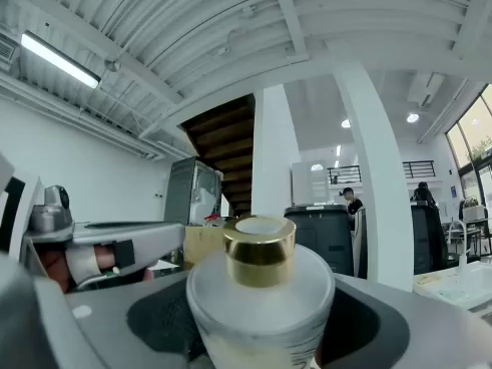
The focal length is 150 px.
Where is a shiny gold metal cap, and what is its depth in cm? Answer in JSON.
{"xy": [259, 245], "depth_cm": 5.4}
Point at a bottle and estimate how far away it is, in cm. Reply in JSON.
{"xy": [261, 296], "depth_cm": 5.5}
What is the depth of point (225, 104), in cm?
192.0
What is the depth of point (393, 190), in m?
0.687
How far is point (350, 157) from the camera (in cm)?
545.7
